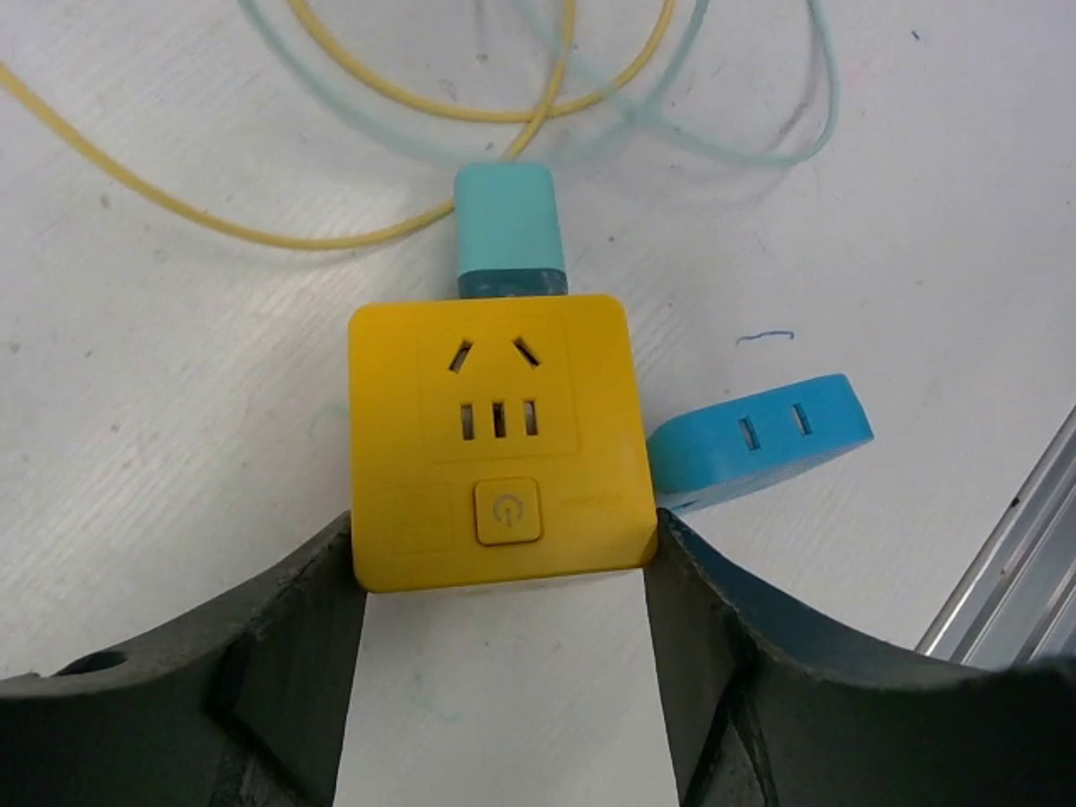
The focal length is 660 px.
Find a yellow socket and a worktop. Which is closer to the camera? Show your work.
Yellow socket: pixel (501, 439), depth ≈ 13.1 cm
Worktop: pixel (944, 202), depth ≈ 25.8 cm
Comparison: 13.1 < 25.8
Closer to the camera: yellow socket
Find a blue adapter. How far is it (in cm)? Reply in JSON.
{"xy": [760, 443], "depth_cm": 13.9}
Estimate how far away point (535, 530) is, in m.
0.125
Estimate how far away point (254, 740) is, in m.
0.082
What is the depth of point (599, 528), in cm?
12.7
